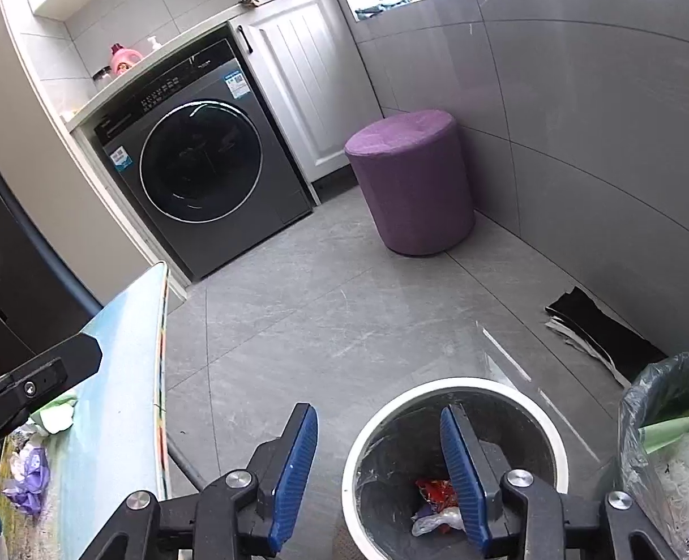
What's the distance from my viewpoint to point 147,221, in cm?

approximately 125.9 cm

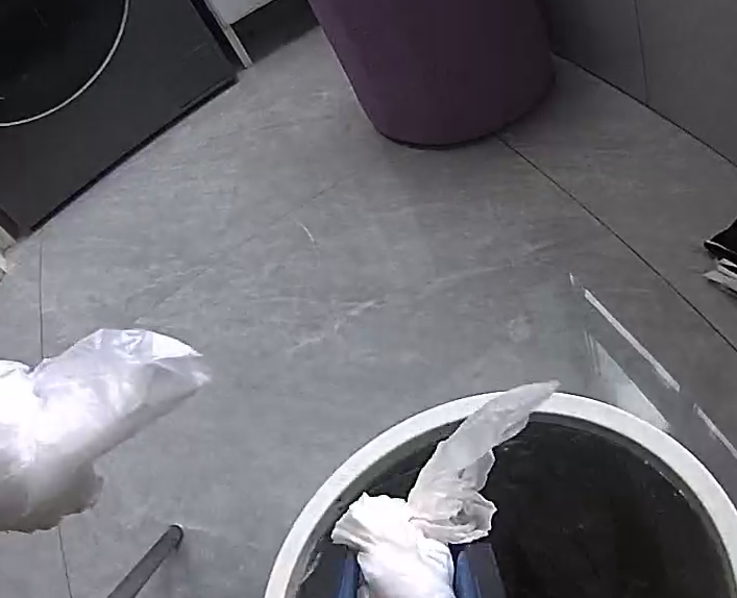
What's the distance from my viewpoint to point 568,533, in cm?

approximately 37.3 cm

